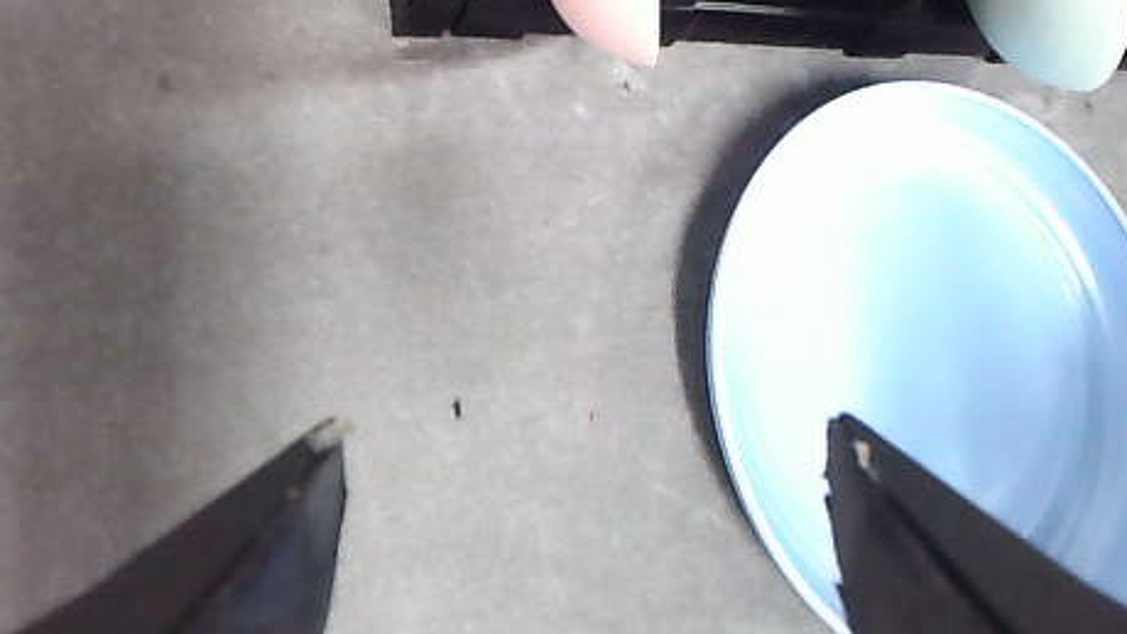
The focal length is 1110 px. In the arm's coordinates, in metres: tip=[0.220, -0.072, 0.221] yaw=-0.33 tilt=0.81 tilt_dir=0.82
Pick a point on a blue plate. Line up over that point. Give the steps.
Blue plate: at (929, 272)
Where the gripper would land: (292, 546)
Error right in the picture ≈ 0.221 m
Error up in the picture ≈ 0.100 m
Picture right, in the arm's axes = (cos(yaw), sin(yaw)) = (cos(-0.33), sin(-0.33)) = (0.946, -0.324)
Picture up, in the arm's axes = (-sin(yaw), cos(yaw)) = (0.324, 0.946)
Move = error right * picture right + error up * picture up = 0.221 * (0.946, -0.324) + 0.100 * (0.324, 0.946) = (0.241, 0.023) m
New position = tip + move = (0.220, -0.072) + (0.241, 0.023) = (0.461, -0.049) m
Distance to move = sqrt(0.241^2 + 0.023^2) = 0.242 m
Lined up before the move (within 0.02 m)? 0.242 >= 0.02, so no
